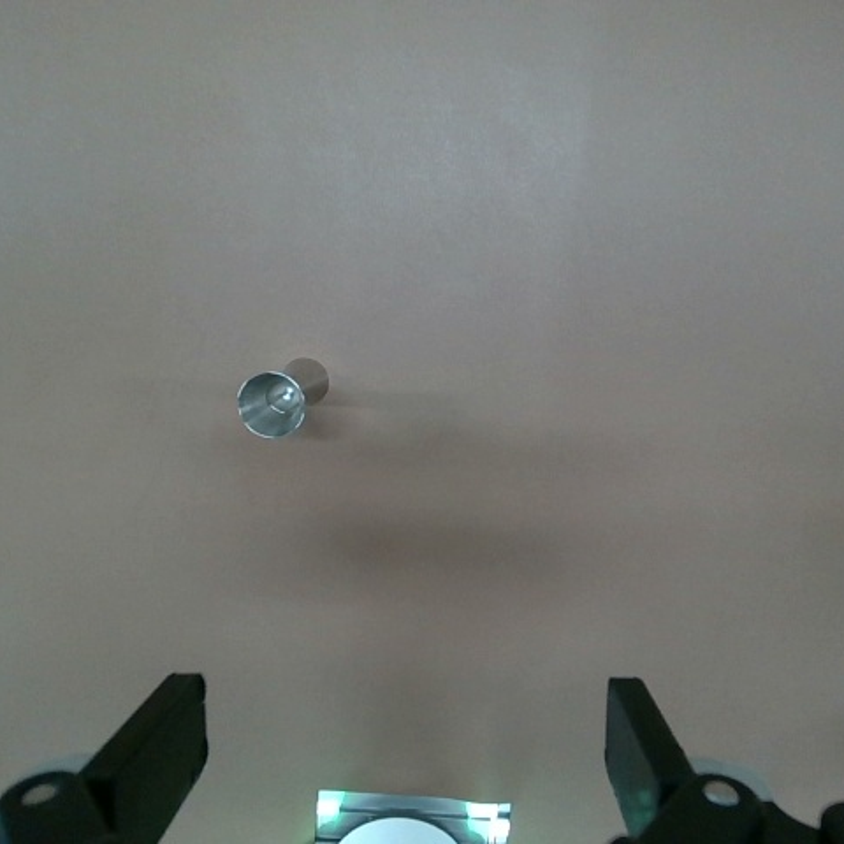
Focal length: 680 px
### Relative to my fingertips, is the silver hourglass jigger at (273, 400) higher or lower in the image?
higher

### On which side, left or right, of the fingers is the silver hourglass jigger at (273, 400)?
left

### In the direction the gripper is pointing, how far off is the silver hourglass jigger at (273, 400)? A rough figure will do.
0.34 metres

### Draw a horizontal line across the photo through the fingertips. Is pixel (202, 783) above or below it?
below

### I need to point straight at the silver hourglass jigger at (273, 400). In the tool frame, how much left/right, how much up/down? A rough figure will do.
left by 0.12 metres; up by 0.05 metres

